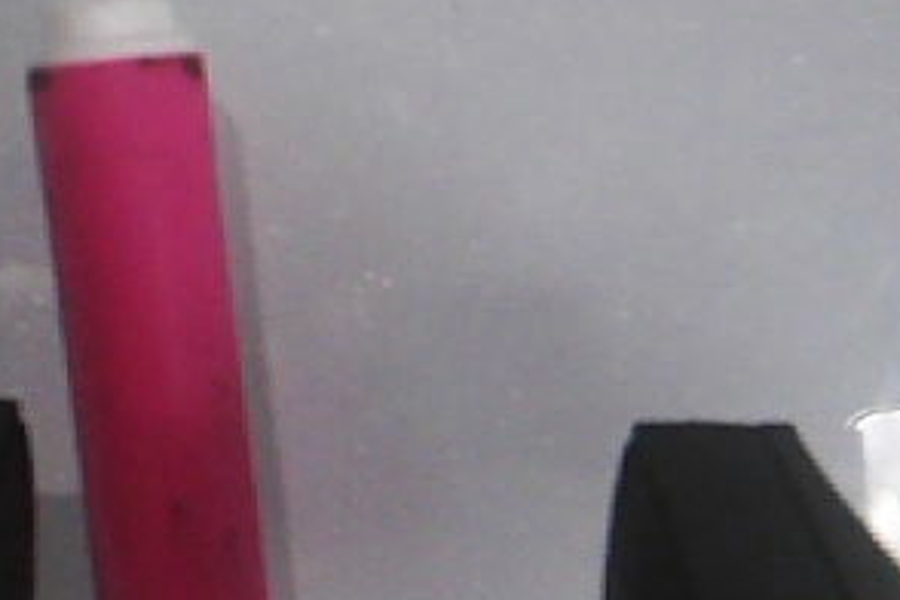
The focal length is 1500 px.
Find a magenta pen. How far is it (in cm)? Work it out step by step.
Position in the image: (120, 93)
Opposite edges: (83, 495), (253, 474)
Size in the image = √((253 − 83)² + (495 − 474)²) = 171 px
Physical size ≈ 1.5 cm
Depth = focal length × physical size ÷ size in the image = 1500 × 1.5 ÷ 171 = 13.2 cm
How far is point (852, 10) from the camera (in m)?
0.143
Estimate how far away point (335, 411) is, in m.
0.144
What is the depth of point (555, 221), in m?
0.144
